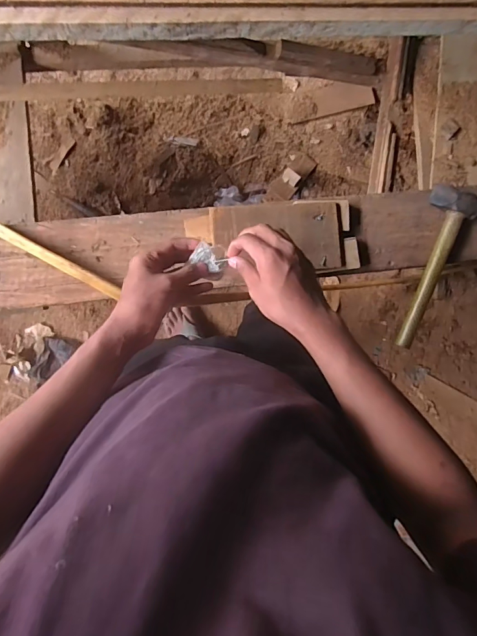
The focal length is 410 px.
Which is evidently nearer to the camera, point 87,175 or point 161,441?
point 161,441

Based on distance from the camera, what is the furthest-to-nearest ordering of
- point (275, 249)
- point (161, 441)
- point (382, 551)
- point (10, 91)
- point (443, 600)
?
point (10, 91)
point (275, 249)
point (161, 441)
point (382, 551)
point (443, 600)

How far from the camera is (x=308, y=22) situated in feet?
2.262

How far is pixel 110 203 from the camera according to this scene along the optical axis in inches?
53.10

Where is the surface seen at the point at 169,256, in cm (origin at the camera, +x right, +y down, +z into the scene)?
(-8.8, -8.0, 52.1)

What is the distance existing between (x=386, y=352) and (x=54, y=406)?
1247 mm

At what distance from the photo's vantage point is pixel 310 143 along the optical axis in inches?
52.40

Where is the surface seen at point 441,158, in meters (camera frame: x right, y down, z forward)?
(0.488, -0.385, 0.928)

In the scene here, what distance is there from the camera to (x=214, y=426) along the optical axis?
333 millimetres

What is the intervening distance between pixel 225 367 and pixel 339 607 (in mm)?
248

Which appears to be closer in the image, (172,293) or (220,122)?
(172,293)

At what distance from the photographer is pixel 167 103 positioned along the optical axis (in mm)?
1316

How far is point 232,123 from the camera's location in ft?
4.324

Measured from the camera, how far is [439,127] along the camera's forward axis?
918 millimetres

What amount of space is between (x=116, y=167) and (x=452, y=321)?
49.82 inches

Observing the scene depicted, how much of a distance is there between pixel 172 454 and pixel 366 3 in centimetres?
79.7

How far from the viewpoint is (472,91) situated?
0.911m

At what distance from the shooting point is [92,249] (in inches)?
27.16

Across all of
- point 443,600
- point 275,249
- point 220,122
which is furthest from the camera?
point 220,122

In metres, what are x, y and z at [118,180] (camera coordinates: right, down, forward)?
(-0.396, -0.459, 1.334)

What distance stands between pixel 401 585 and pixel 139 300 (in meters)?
0.354

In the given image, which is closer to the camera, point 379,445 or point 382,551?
point 382,551

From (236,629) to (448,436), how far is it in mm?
1536
